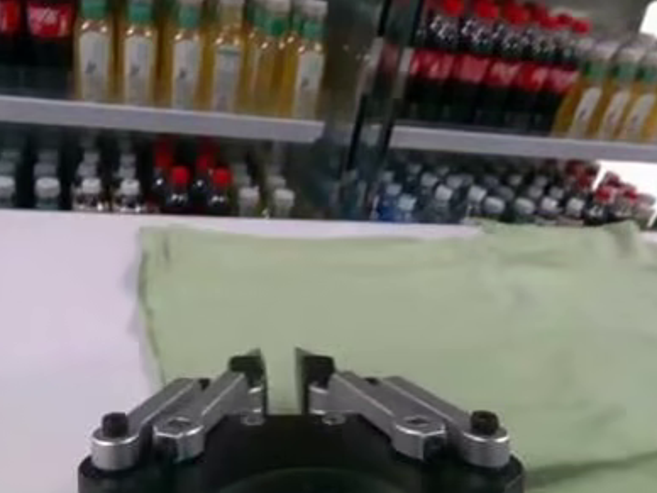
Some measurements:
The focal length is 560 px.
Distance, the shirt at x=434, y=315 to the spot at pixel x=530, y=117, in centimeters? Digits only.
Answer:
92
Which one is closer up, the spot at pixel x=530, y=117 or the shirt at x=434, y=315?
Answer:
shirt at x=434, y=315
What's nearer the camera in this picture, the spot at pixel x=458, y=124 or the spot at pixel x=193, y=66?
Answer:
spot at pixel x=193, y=66
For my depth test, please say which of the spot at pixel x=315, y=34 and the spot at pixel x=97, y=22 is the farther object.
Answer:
spot at pixel x=315, y=34
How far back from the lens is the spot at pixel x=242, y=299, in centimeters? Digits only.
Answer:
37
